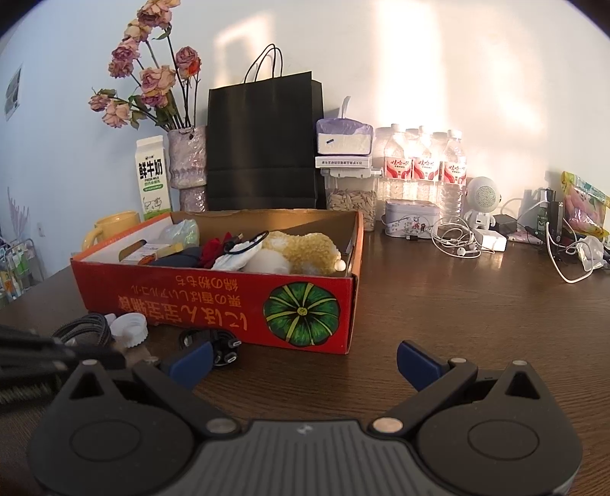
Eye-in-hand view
1. Is it the case that the white milk carton at pixel [153, 179] is closer to the camera than the spot at pixel [319, 343]? Reply YES or NO.
NO
2. how far away is the spot at pixel [270, 368] from the camera in this shot
I need it in mm. A rough figure will do.
211
3. is the yellow ceramic mug at pixel [111, 225] more distant from the lens than the black paper bag at pixel [263, 145]
Reply YES or NO.
NO
4. What's the z-distance of the spot at pixel [113, 207] from the camera? I need it in mm. A rough figure will do.
844
5. Guess how far the spot at pixel [387, 324] is from the lens. I need it in mm. A rough figure will do.
261
